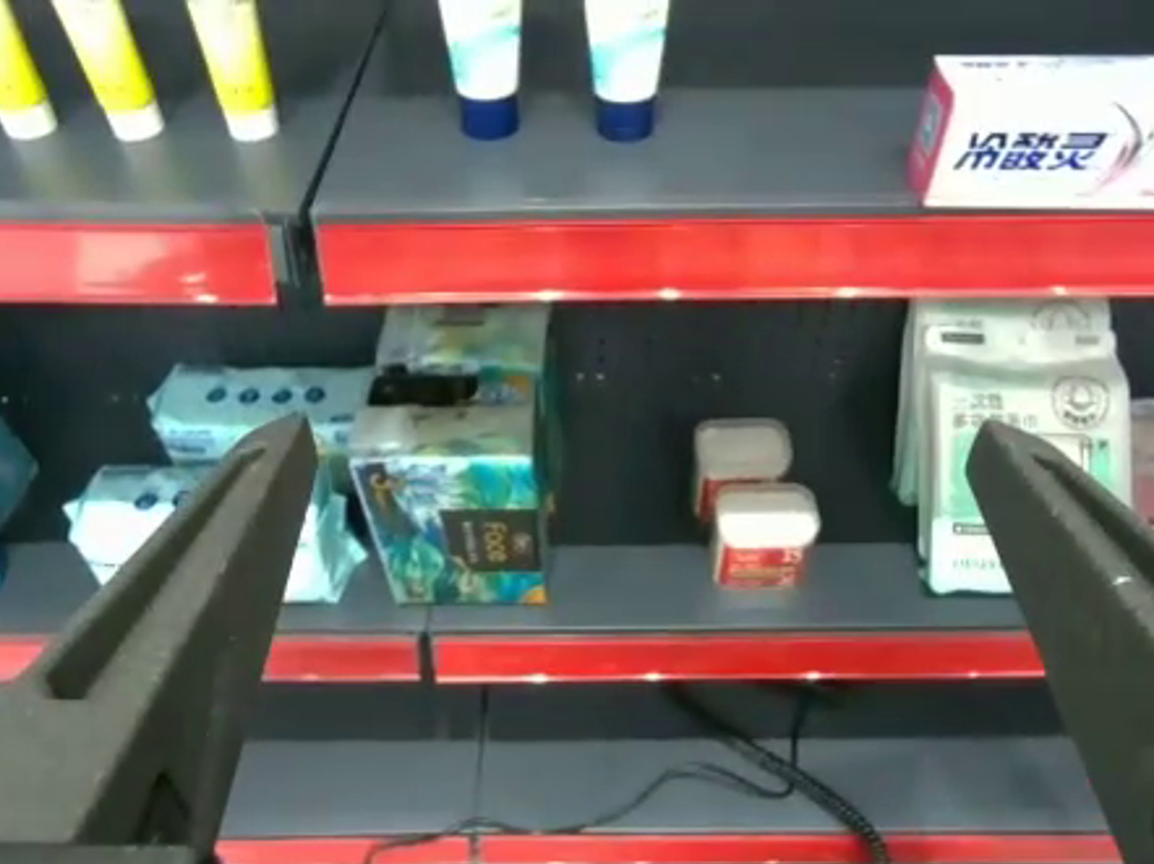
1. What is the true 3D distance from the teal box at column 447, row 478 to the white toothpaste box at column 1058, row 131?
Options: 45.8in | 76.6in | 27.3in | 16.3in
16.3in
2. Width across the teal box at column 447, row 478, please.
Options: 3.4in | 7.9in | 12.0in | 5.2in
5.2in
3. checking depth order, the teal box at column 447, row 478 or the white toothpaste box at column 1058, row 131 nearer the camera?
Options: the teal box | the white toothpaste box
the white toothpaste box
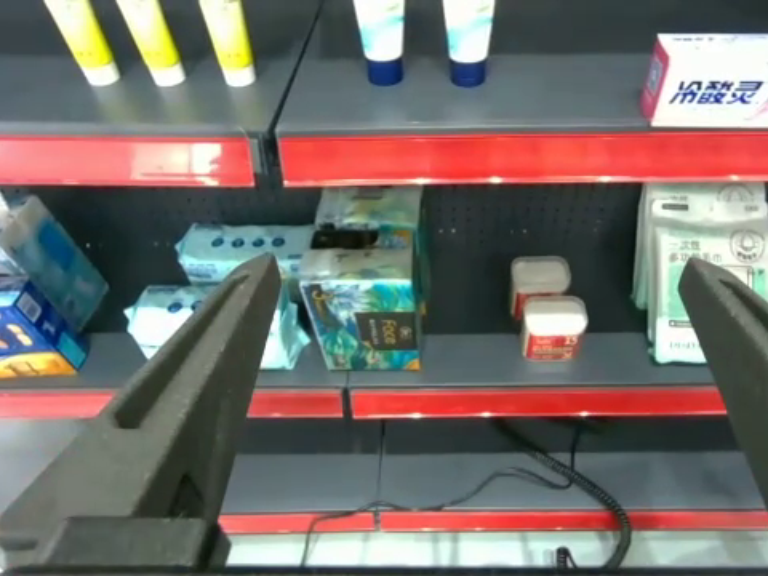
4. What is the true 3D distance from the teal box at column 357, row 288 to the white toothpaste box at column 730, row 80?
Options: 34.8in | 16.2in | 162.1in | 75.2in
16.2in
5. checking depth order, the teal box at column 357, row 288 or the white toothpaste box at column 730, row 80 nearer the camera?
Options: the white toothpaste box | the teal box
the white toothpaste box
